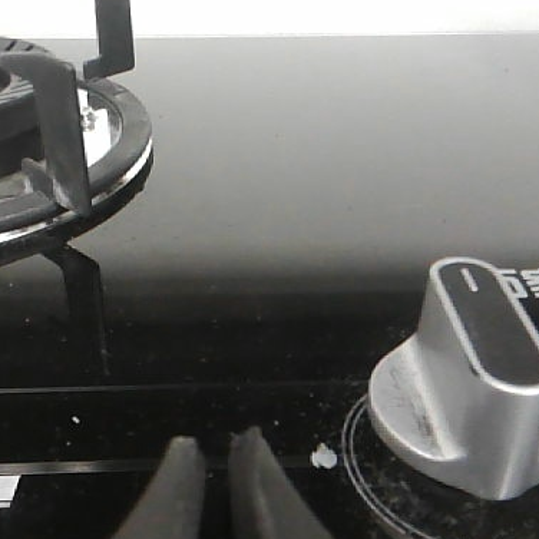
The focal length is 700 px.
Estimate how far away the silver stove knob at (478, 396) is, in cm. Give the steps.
Real span ≈ 3.8 cm
Endpoints: (434, 477), (525, 313)
Span in pixels = √((525 − 434)² + (477 − 313)²) = 188 px
Distance = focal length × real span / span in pixels = 700 × 3.8 / 188 = 14.1 cm
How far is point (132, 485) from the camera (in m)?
0.158
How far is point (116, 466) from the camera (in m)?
0.163
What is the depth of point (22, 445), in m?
0.171
